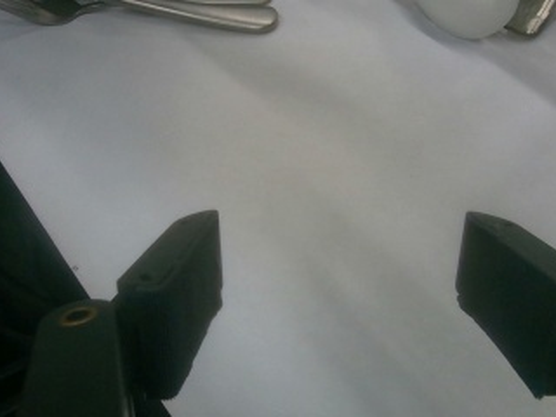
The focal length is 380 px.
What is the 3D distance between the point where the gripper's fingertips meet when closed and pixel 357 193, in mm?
80

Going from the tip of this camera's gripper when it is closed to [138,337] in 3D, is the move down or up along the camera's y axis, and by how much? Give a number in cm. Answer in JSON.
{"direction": "down", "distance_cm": 1.6}

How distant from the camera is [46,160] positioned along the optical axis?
22.2 cm

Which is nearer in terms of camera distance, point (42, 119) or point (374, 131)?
point (374, 131)

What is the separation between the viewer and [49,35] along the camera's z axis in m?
0.260

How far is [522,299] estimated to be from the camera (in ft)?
0.238

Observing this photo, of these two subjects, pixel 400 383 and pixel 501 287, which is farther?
pixel 400 383

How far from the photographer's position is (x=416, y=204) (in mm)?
180

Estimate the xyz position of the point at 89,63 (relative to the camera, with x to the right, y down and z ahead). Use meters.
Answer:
(-0.118, -0.091, 0.246)

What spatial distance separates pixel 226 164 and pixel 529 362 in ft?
0.534

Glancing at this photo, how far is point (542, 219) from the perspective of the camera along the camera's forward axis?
168 mm

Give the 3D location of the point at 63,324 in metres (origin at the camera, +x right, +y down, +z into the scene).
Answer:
(-0.035, 0.019, 0.064)

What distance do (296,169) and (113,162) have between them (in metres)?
0.101

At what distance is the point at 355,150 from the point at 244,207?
6.5 cm

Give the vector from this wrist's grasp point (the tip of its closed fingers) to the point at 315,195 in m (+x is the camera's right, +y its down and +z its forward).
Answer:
(0.002, -0.013, 0.078)

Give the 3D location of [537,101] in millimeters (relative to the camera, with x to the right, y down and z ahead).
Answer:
(139, -57, 191)

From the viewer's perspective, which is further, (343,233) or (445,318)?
(343,233)

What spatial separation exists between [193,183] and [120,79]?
9.1cm

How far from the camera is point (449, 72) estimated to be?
206 mm

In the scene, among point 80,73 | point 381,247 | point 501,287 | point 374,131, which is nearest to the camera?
point 501,287

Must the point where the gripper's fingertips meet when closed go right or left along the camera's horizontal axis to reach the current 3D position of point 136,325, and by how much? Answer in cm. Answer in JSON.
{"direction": "left", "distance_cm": 4.2}

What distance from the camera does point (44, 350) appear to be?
0.193ft

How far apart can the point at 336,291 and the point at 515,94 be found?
144mm

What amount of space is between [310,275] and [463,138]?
107 mm

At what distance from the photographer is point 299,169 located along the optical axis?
197 mm

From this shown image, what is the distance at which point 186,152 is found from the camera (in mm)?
210

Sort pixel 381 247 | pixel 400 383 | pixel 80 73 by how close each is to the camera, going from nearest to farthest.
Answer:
pixel 400 383 → pixel 381 247 → pixel 80 73
